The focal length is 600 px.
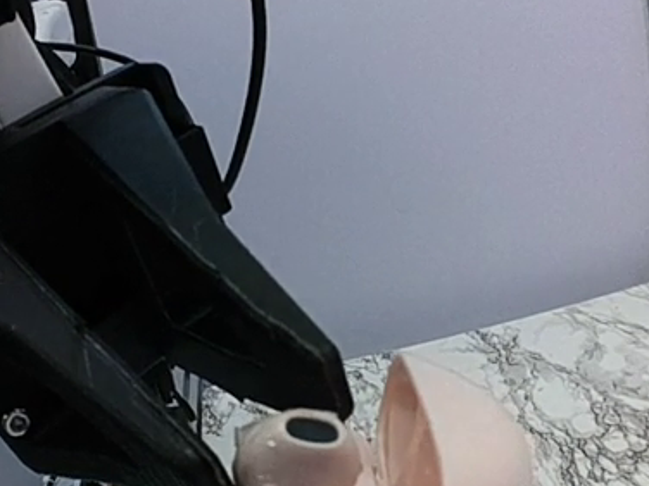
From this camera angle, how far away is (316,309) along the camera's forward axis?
2.517 ft

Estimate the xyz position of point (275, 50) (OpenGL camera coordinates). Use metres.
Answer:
(-0.058, 0.230, -0.685)

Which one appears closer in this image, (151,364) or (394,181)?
(151,364)

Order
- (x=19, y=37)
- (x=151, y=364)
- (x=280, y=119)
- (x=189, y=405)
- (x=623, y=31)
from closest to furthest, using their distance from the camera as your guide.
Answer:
1. (x=19, y=37)
2. (x=151, y=364)
3. (x=189, y=405)
4. (x=280, y=119)
5. (x=623, y=31)

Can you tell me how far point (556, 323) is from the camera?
0.715 meters

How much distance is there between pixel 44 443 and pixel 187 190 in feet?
0.204

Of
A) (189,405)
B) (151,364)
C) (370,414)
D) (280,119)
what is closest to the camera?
(151,364)

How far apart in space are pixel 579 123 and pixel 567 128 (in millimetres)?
22

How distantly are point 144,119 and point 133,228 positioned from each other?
22 mm

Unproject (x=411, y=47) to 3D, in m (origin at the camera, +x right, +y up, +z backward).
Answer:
(0.110, 0.245, -0.713)

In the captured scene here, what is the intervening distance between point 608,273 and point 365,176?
0.418 metres

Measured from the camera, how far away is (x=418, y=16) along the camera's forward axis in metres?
0.706

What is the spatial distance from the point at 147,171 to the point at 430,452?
2.71 inches

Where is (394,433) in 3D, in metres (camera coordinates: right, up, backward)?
(0.010, -0.028, -0.085)

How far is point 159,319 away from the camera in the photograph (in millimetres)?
138

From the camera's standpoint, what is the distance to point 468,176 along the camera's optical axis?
2.508ft

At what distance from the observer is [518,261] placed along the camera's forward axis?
2.645 ft

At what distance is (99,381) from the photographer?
0.076 m

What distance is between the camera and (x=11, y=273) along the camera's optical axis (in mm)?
85

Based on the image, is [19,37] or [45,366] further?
[19,37]

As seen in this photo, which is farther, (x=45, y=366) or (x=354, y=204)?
(x=354, y=204)

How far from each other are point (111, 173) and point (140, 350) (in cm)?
5.5

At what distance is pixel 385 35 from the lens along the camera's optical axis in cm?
70.4
